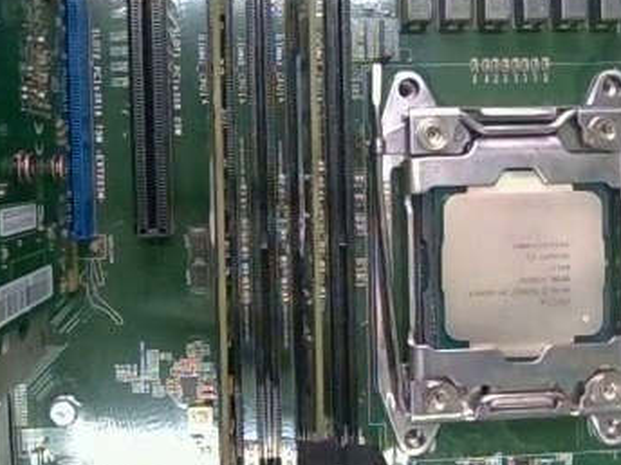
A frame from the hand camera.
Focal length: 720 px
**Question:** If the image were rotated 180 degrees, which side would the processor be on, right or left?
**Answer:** left

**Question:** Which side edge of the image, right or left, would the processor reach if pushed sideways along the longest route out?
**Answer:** left

